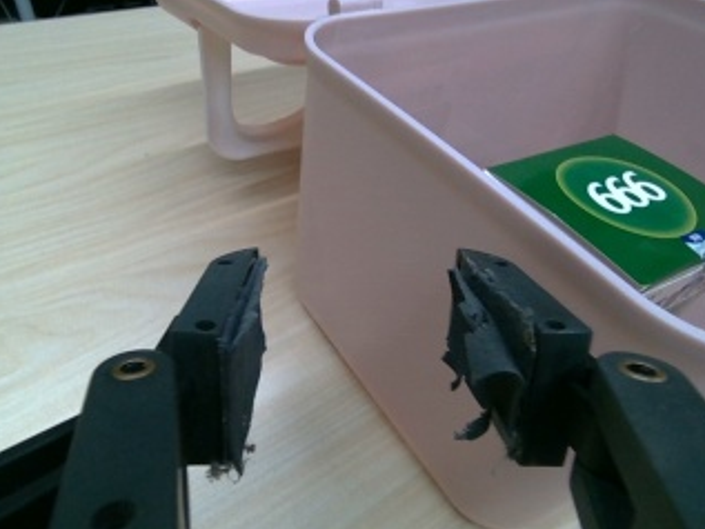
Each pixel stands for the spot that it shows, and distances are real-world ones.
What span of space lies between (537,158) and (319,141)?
0.105 m

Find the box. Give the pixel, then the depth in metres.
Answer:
(381, 254), 0.158 metres

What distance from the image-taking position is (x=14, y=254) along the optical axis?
0.230 meters

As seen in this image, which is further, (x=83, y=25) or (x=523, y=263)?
(x=83, y=25)

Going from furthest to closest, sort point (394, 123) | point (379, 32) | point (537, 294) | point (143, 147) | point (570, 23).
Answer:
1. point (143, 147)
2. point (570, 23)
3. point (379, 32)
4. point (394, 123)
5. point (537, 294)

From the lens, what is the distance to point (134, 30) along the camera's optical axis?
1.413ft

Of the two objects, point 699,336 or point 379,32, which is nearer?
point 699,336

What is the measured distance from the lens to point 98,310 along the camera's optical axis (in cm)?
21.6

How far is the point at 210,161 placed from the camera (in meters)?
0.308

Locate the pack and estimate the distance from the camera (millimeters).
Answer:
[630, 207], 191 millimeters

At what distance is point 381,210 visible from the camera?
0.148m

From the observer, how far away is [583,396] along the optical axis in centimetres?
7.3

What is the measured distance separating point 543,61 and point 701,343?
0.671 feet

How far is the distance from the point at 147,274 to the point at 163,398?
19.1cm

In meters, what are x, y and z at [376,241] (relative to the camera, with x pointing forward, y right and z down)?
(0.157, 0.008, -0.008)

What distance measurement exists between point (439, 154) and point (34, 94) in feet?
1.138

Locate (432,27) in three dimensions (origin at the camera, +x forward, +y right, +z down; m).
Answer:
(0.194, 0.032, -0.095)

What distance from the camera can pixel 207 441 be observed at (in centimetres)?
7.6

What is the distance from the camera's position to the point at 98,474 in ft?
0.163
